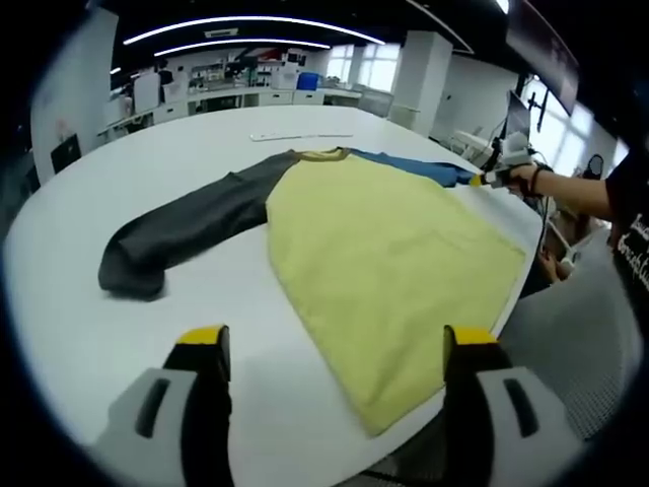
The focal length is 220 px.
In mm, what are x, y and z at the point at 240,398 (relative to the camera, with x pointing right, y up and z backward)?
(-63, -108, -106)

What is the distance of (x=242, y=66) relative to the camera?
142.40 inches

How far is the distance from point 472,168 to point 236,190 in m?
0.723

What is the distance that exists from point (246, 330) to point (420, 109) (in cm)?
441.8

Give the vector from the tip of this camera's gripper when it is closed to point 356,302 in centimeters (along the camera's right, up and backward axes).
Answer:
(2.2, -0.4, -5.4)

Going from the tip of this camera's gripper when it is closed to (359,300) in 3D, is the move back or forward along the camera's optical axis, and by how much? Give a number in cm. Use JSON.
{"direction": "forward", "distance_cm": 5.6}

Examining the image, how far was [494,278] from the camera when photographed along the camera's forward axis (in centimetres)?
22.1

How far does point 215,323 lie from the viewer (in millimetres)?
145

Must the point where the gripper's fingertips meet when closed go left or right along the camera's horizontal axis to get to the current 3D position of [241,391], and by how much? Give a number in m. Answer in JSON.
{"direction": "left", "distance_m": 0.061}

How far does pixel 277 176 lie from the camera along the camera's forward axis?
1.077 ft

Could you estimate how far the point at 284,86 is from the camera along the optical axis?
1945 mm

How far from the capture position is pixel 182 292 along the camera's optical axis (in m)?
0.157

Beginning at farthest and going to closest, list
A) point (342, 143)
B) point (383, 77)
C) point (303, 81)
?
point (383, 77)
point (303, 81)
point (342, 143)

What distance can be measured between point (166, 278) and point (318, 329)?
157 mm

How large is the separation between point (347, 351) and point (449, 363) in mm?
85

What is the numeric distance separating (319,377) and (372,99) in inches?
115.36

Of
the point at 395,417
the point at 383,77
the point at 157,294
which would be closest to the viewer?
the point at 395,417

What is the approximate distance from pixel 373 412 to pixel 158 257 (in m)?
0.238

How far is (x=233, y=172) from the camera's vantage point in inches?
12.49

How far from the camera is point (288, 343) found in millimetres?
146

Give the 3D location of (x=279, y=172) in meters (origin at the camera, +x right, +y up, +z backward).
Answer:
(-0.091, 0.112, -0.338)

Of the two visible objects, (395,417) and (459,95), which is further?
(459,95)

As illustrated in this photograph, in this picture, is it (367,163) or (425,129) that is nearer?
(367,163)

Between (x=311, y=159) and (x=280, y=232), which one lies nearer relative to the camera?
(x=280, y=232)

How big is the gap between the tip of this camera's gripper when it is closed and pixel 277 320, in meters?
0.057

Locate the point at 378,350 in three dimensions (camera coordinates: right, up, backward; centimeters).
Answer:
(3.5, -8.5, -14.7)

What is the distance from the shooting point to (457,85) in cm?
312.6
